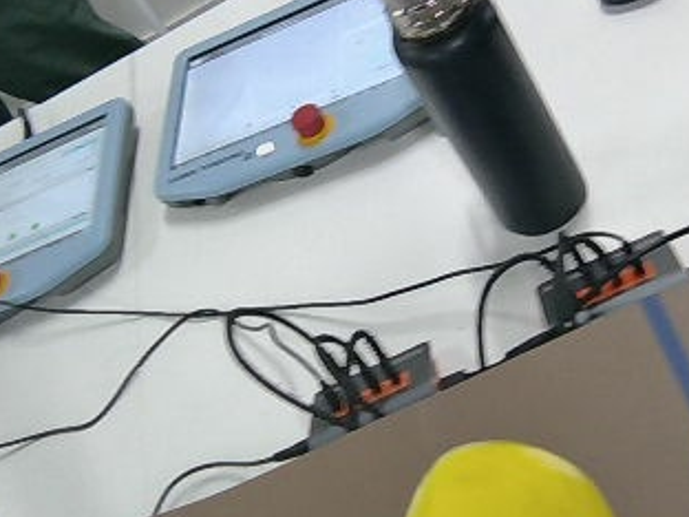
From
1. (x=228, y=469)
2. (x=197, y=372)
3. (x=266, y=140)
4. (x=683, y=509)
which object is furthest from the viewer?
(x=266, y=140)

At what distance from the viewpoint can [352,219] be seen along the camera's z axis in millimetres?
831

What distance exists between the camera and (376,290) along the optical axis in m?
0.773

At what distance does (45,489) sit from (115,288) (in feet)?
0.627

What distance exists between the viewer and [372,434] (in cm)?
56.0

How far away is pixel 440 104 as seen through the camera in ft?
2.090

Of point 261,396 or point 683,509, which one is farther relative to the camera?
point 261,396

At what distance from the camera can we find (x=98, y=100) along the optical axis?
1139mm

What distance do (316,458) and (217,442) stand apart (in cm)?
21.0

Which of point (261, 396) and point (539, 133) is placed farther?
point (261, 396)

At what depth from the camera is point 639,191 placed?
2.312ft

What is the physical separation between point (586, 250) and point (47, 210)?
1.832 ft

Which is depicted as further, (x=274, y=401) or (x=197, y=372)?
(x=197, y=372)

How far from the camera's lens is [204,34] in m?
1.095

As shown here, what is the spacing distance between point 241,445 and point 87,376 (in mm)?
196

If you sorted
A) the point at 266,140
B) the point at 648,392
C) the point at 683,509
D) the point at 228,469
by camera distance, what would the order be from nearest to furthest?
the point at 683,509 < the point at 648,392 < the point at 228,469 < the point at 266,140

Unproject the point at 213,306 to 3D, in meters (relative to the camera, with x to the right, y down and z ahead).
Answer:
(-0.108, 0.039, 0.851)

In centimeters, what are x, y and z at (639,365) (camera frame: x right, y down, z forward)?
(14.8, 5.4, 50.5)

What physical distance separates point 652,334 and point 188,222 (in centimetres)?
52.4

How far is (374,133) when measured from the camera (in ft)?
2.775

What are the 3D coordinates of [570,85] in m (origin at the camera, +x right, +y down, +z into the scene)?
(0.180, -0.138, 0.801)

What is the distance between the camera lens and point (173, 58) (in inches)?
43.71

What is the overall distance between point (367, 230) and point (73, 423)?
0.288 meters
